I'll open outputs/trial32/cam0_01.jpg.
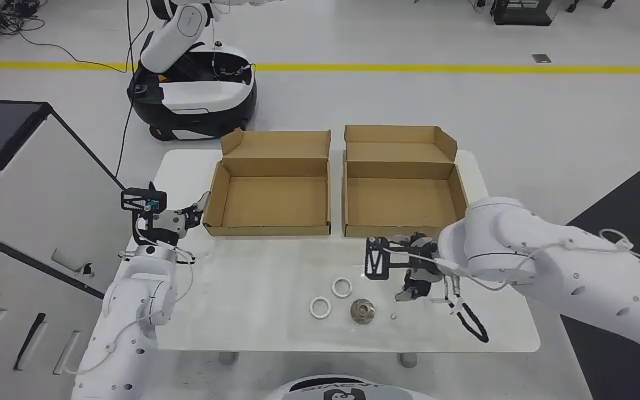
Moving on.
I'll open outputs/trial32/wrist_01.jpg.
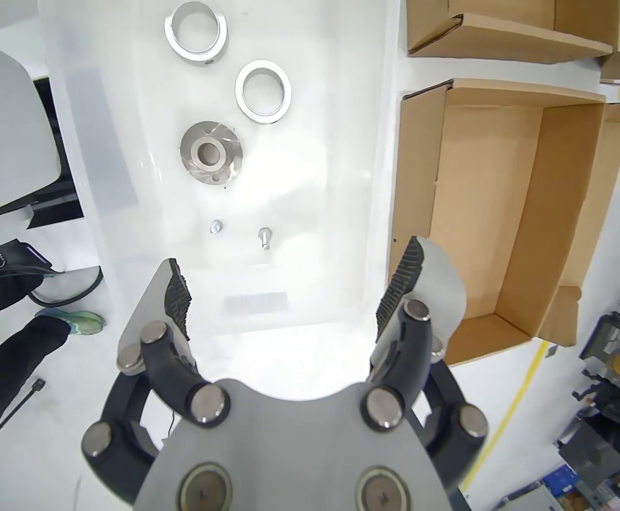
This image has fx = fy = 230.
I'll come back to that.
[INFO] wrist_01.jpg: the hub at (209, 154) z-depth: 20.5 cm
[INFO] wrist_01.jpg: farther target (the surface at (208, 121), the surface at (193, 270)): The surface at (193, 270)
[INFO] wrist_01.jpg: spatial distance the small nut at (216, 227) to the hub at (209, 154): 7.1 cm
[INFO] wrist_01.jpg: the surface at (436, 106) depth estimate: 18.0 cm
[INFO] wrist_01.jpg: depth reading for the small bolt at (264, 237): 24.9 cm
